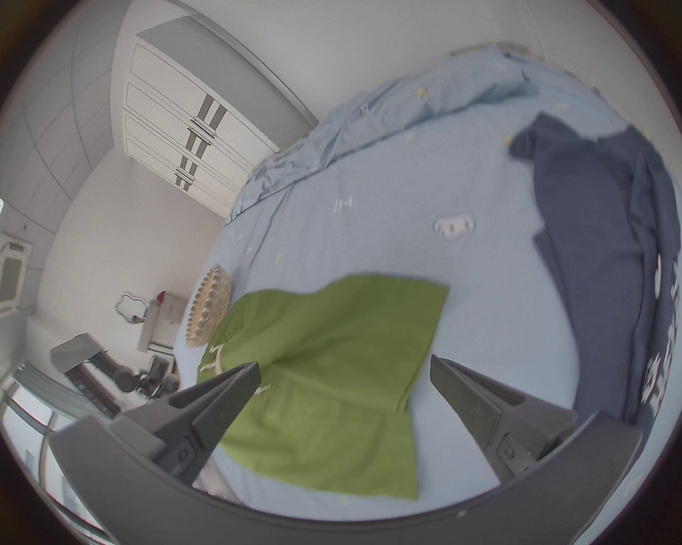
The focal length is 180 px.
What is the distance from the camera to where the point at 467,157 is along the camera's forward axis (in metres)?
0.230

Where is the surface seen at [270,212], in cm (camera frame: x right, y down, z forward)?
(-25.3, -22.1, 63.0)

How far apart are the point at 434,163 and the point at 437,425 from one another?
1.203 feet

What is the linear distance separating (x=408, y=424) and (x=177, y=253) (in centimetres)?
316.9

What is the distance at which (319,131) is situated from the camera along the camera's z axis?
58.7 centimetres

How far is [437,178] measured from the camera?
252 millimetres

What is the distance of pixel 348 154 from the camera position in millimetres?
476

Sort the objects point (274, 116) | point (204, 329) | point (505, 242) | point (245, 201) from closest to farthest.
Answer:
point (505, 242) < point (204, 329) < point (245, 201) < point (274, 116)

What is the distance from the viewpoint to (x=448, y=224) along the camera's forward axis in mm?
212

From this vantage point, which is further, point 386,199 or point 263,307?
point 263,307

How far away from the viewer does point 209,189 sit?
163.0cm

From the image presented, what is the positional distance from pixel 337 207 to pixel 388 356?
0.305 meters

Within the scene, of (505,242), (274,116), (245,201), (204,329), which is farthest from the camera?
(274,116)

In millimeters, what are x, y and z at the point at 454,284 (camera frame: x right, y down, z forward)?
(124, 12, 180)

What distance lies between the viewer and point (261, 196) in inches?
31.03

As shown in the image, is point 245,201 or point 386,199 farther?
point 245,201

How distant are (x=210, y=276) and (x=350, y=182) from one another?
573 millimetres

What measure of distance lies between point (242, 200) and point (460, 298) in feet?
3.568

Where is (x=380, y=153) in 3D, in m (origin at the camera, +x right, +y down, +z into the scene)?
(0.096, -0.282, 0.381)

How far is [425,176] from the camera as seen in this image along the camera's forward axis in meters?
0.268

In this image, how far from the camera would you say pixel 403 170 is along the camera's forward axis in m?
0.308

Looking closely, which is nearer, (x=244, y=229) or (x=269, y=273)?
(x=269, y=273)

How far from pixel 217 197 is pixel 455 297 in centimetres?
233.3
